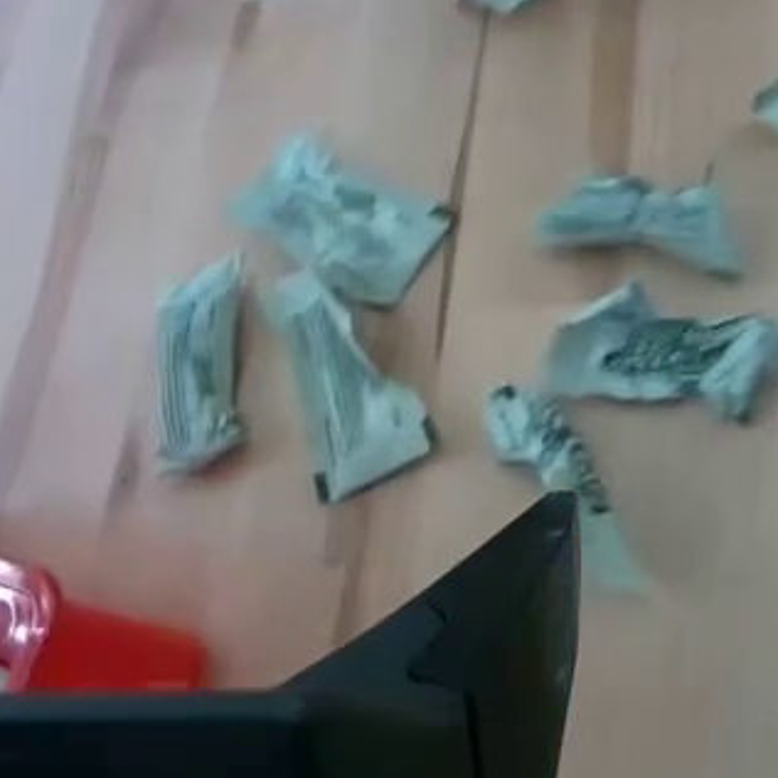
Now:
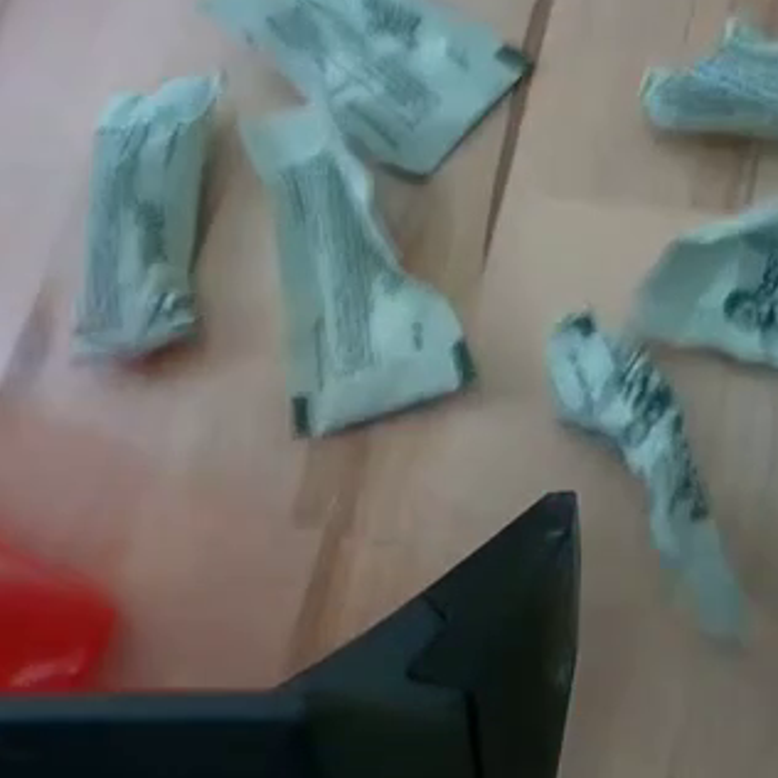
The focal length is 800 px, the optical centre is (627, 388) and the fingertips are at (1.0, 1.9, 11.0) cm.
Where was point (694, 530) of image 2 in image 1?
[596, 520]
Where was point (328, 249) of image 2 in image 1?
[328, 368]
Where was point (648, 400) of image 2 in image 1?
[555, 435]
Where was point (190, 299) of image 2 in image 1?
[236, 417]
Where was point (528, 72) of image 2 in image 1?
[454, 222]
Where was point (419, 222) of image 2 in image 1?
[390, 339]
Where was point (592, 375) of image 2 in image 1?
[515, 425]
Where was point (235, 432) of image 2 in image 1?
[276, 507]
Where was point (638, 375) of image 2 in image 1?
[547, 419]
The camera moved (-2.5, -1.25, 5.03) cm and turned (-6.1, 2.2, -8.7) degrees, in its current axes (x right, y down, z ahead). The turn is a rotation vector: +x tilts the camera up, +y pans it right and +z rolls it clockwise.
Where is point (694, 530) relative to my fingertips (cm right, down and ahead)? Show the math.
In image 1: (596, 520)
Lens distortion: small
Without the rotation = (596, 520) rotated by (6.1, -2.2, 8.7) degrees = (553, 426)
Parallax in x = 553 - 694 = -141 px
Pixels from centre = 553 - 627 = -74 px
Depth = (focal length * move right - pixels from centre * move ahead) / parallax = (800 * (-2.5) - (-74) * 5.03) / (-141) = (-2000 - (-372.22)) / (-141) = -1627.78 / (-141) = 11.5 cm
Right of the camera = (x - centre x) * depth / focal length = (694 - 627) * 11.5 / 800 = 1.0 cm
Down from the camera = (y - centre y) * depth / focal length = (530 - 388) * 11.5 / 800 = 2.0 cm
Offset = (right, down, depth) - fingertips = (1.0, 2.0, 11.5) - (1.0, 1.9, 11.0) = (0.0, 0.1, 0.5) cm
Between the fingers? maybe
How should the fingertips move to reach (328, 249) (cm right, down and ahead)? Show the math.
In image 1: (328, 368)
Lens distortion: small
Without the rotation = (328, 368) rotated by (6.1, -2.2, 8.7) degrees = (302, 233)
Parallax in x = 302 - 328 = -26 px
Pixels from centre = 302 - 627 = -325 px
Depth = (focal length * move right - pixels from centre * move ahead) / parallax = (800 * (-2.5) - (-325) * 5.03) / (-26) = (-2000 - (-1634.75)) / (-26) = -365.25 / (-26) = 14.0 cm
Right of the camera = (x - centre x) * depth / focal length = (328 - 627) * 14.0 / 800 = -5.2 cm
Down from the camera = (y - centre y) * depth / focal length = (249 - 388) * 14.0 / 800 = -2.4 cm
Offset = (right, down, depth) - fingertips = (-5.2, -2.4, 14.0) - (1.0, 1.9, 11.0) = (-6.2, -4.3, 3.0) cm
Between the fingers? no
